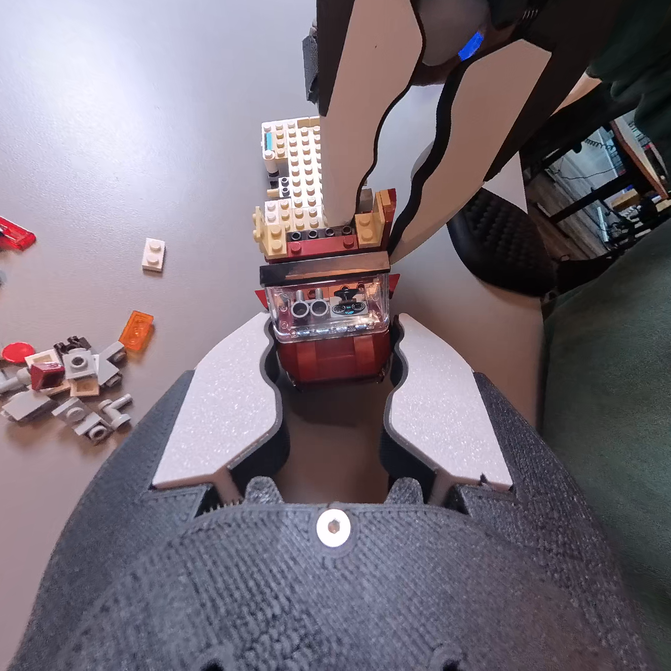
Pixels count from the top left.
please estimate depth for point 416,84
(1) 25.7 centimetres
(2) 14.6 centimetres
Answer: 2
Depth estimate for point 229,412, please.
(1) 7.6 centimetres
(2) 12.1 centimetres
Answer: 1
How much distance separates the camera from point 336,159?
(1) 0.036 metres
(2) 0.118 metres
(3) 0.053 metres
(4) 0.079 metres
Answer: 2
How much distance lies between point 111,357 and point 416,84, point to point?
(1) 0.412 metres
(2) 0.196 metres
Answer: 2
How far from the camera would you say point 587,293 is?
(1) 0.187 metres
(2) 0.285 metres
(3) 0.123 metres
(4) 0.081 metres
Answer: 2
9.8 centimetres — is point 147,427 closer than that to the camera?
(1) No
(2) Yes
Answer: 2
